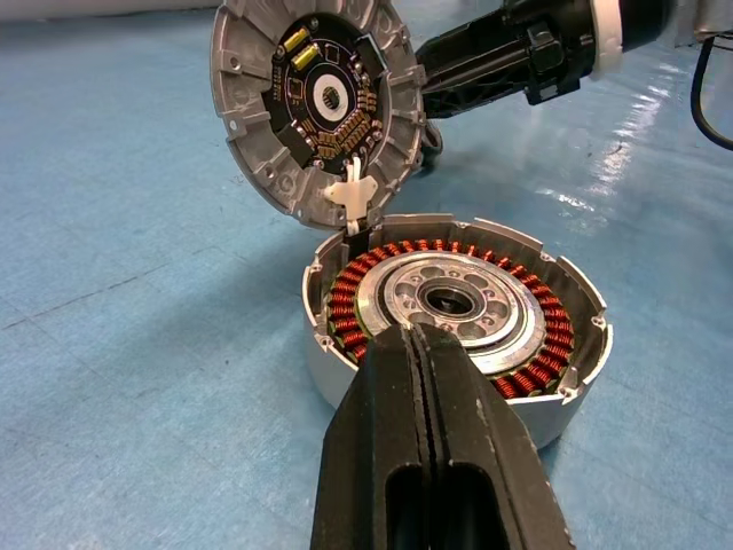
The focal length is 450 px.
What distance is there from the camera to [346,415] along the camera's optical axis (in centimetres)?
7.2

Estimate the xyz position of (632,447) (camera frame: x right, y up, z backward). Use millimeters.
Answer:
(84, -52, -144)

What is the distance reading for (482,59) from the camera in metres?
0.226

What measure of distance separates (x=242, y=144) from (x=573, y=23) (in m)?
0.178

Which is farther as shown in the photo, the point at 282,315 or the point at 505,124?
the point at 505,124

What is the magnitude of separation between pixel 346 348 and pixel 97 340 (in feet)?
0.299

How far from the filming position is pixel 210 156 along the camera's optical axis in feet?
0.898

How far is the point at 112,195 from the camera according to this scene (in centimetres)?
23.1

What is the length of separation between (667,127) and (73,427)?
47.4 centimetres

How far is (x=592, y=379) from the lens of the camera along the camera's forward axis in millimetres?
117

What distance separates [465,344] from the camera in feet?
0.432

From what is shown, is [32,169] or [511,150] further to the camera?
[511,150]

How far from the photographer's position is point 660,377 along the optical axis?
168 millimetres

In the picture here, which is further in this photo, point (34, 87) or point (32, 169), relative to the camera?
point (34, 87)

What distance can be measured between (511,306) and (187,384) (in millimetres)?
108

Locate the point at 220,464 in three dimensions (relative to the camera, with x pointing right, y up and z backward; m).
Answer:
(-0.041, -0.051, -0.127)

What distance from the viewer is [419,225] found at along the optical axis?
0.584ft

